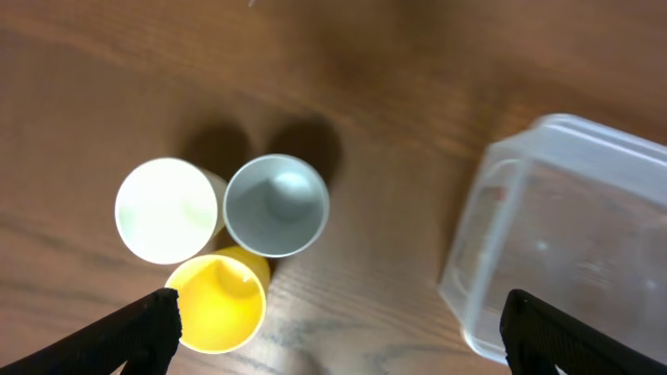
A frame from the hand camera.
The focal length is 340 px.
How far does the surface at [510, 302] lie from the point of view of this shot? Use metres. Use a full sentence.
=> The surface at [510, 302] is at a depth of 0.092 metres.
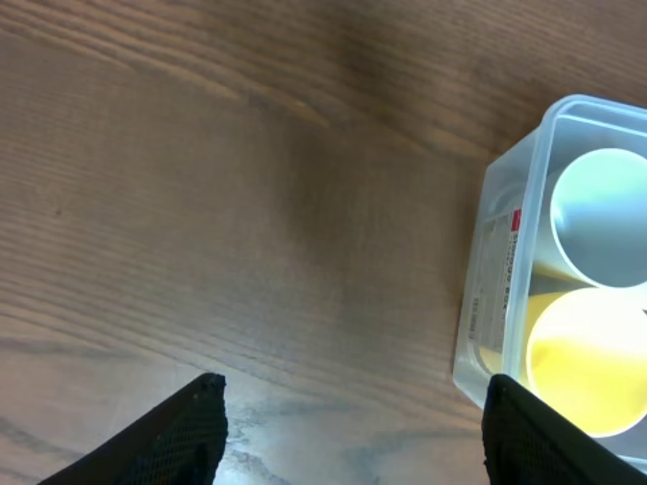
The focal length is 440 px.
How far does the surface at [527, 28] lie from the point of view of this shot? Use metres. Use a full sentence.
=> The surface at [527, 28] is at a depth of 0.323 metres.
